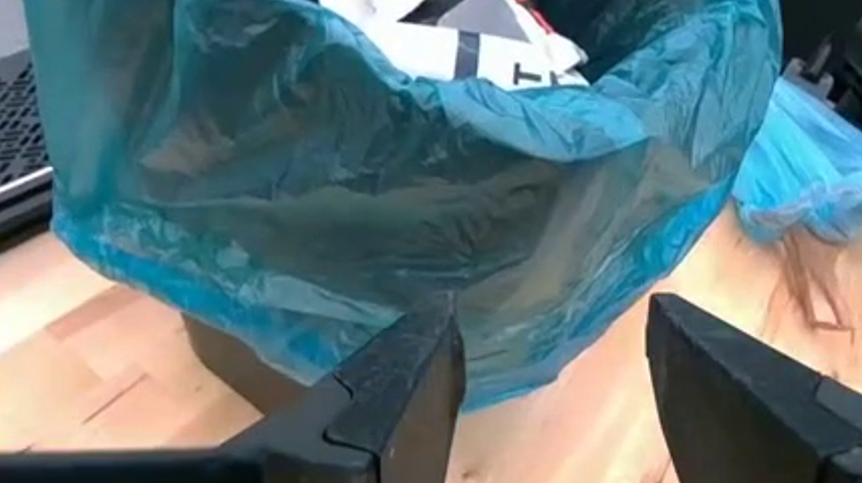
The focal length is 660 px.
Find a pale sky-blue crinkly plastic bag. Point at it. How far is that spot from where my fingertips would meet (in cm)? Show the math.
Where the fingertips would meet: at (558, 327), depth ≈ 11.0 cm
Pale sky-blue crinkly plastic bag: at (303, 188), depth ≈ 15.6 cm
Ahead = object depth − fingertip depth = 15.6 − 11.0 = 4.6 cm
Right of the fingertips ≈ -5.7 cm
Down from the fingertips ≈ -2.5 cm
Distance = √(ahead² + right² + down²) = √(4.6² + (-5.7)² + (-2.5)²) = 7.7 cm
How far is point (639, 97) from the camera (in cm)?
15.7
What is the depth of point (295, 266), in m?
0.176
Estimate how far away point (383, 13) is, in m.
0.260
